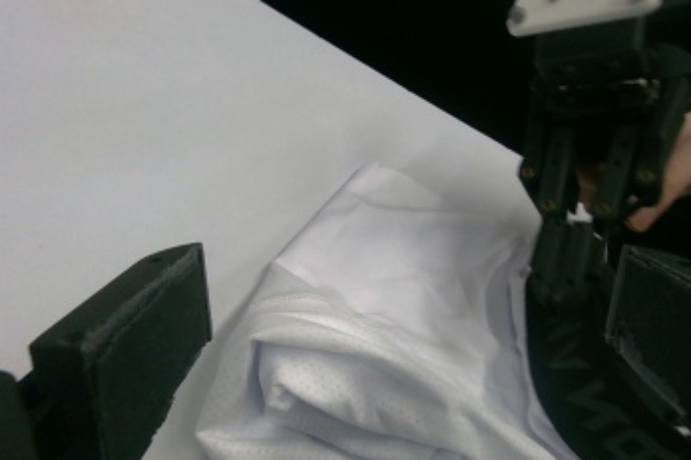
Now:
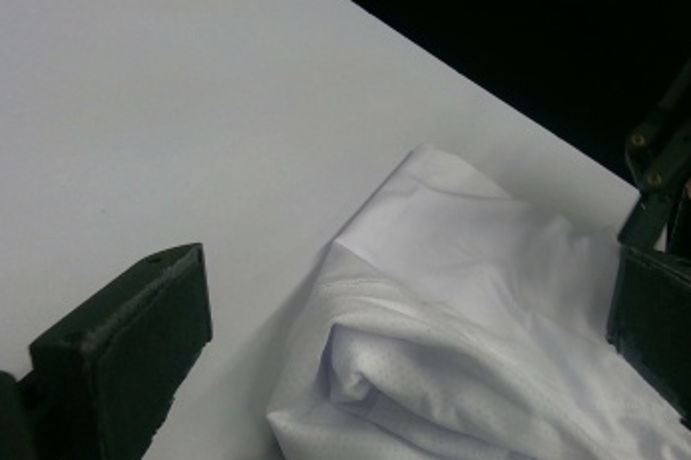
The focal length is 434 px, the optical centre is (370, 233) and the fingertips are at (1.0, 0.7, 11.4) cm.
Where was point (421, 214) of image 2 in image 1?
[361, 229]
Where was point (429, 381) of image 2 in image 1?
[351, 388]
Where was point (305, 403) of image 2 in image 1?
[237, 419]
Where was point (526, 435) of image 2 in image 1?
[446, 430]
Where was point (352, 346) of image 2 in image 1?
[274, 360]
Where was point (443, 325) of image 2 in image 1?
[369, 335]
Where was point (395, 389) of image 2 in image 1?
[317, 398]
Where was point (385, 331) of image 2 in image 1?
[302, 343]
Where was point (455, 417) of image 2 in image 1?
[378, 420]
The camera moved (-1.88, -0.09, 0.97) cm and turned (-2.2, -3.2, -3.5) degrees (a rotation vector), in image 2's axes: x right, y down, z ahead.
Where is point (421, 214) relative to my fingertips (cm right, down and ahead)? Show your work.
Same point in image 1: (361, 229)
Lens distortion: small
Without the rotation = (361, 229) rotated by (2.2, 3.2, 3.5) degrees = (386, 213)
Shift in x = 386 - 421 = -35 px
Pixels from centre = 386 - 370 = 16 px
Depth = (focal length * move right - pixels from centre * move ahead) / shift = (434 * (-1.88) - 16 * 0.97) / (-35) = (-815.92 - 15.52) / (-35) = -831.44 / (-35) = 23.8 cm
Right of the camera = (x - centre x) * depth / focal length = (421 - 370) * 23.8 / 434 = 2.8 cm
Down from the camera = (y - centre y) * depth / focal length = (214 - 233) * 23.8 / 434 = -1.0 cm
Offset = (right, down, depth) - fingertips = (2.8, -1.0, 23.8) - (1.0, 0.7, 11.4) = (1.8, -1.7, 12.4) cm
Would closing now pinch that exact spot? no
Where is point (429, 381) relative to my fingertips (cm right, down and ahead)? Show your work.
Same point in image 1: (351, 388)
Lens distortion: small
Without the rotation = (351, 388) rotated by (2.2, 3.2, 3.5) degrees = (367, 369)
Shift in x = 367 - 429 = -62 px
Pixels from centre = 367 - 370 = -3 px
Depth = (focal length * move right - pixels from centre * move ahead) / shift = (434 * (-1.88) - (-3) * 0.97) / (-62) = (-815.92 - (-2.91)) / (-62) = -813.01 / (-62) = 13.1 cm
Right of the camera = (x - centre x) * depth / focal length = (429 - 370) * 13.1 / 434 = 1.8 cm
Down from the camera = (y - centre y) * depth / focal length = (381 - 233) * 13.1 / 434 = 4.5 cm
Offset = (right, down, depth) - fingertips = (1.8, 4.5, 13.1) - (1.0, 0.7, 11.4) = (0.8, 3.8, 1.7) cm
Would closing now pinch that exact spot? no
